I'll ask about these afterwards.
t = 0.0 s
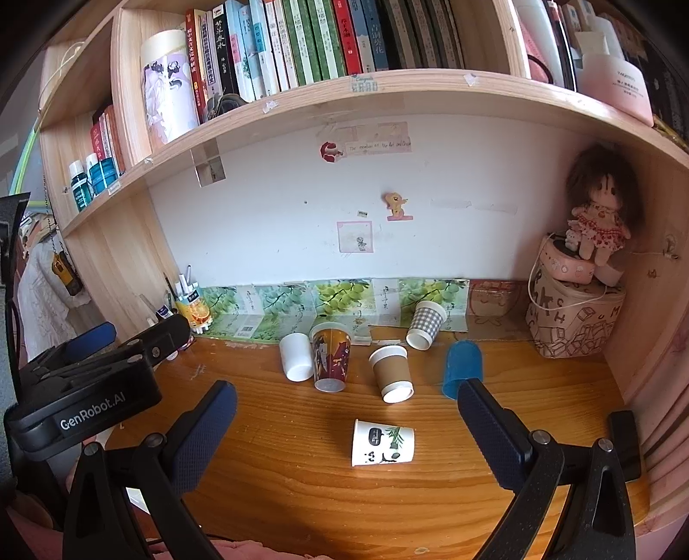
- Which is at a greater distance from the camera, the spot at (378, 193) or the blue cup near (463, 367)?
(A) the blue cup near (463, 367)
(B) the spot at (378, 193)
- (B) the spot at (378, 193)
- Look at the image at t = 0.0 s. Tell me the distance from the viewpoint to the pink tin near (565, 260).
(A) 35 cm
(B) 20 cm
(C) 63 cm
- (A) 35 cm
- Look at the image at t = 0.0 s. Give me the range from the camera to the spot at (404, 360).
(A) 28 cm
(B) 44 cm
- (B) 44 cm
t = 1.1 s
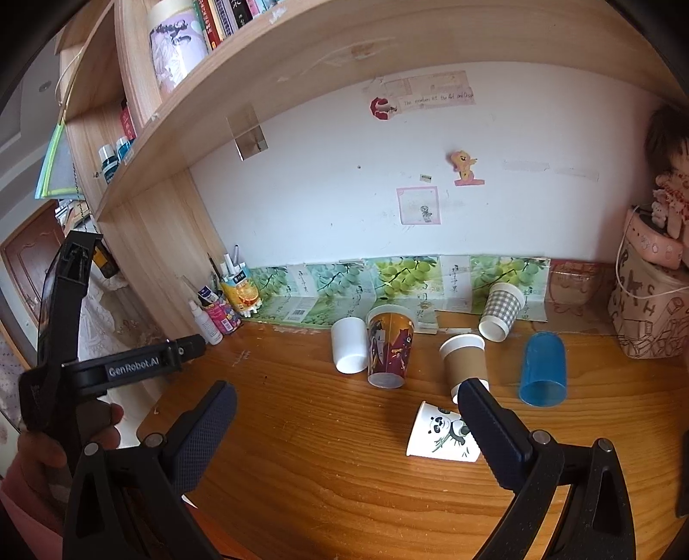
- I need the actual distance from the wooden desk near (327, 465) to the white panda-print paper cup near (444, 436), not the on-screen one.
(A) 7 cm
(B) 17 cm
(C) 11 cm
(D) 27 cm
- (B) 17 cm
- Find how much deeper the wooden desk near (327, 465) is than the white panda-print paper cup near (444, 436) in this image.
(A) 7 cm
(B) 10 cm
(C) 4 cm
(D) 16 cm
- (A) 7 cm
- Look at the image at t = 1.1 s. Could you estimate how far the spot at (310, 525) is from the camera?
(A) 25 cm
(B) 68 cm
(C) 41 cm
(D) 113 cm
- (A) 25 cm
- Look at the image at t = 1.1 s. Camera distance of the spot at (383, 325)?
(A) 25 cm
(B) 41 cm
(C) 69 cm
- (B) 41 cm
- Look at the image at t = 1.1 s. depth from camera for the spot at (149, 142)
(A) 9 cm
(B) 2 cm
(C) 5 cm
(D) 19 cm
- (D) 19 cm
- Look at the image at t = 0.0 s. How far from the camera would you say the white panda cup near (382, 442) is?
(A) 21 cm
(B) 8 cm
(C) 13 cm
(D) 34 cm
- (D) 34 cm
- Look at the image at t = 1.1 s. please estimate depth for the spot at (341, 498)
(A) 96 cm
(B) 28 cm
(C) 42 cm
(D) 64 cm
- (B) 28 cm
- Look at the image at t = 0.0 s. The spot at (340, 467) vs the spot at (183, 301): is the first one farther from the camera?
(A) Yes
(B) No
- (B) No
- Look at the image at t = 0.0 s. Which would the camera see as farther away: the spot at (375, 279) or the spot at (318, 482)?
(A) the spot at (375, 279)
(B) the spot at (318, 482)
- (A) the spot at (375, 279)
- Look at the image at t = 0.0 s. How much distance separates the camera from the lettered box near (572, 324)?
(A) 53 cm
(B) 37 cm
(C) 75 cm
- (B) 37 cm
